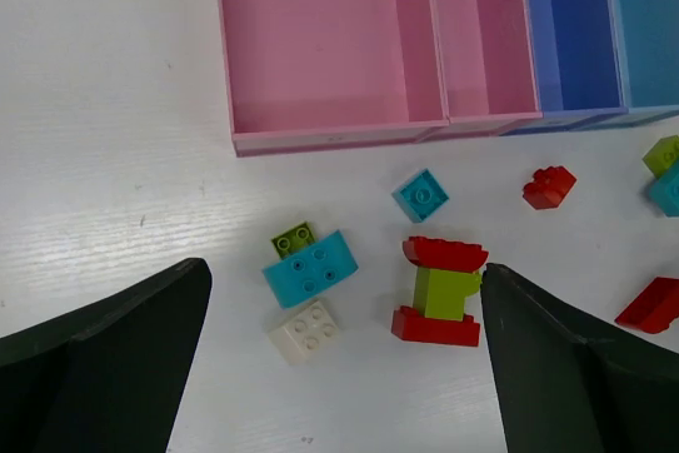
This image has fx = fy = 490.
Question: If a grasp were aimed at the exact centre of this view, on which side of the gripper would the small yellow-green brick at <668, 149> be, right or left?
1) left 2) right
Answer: 2)

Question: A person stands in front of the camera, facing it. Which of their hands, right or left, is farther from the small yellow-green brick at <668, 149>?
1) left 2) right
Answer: 2)

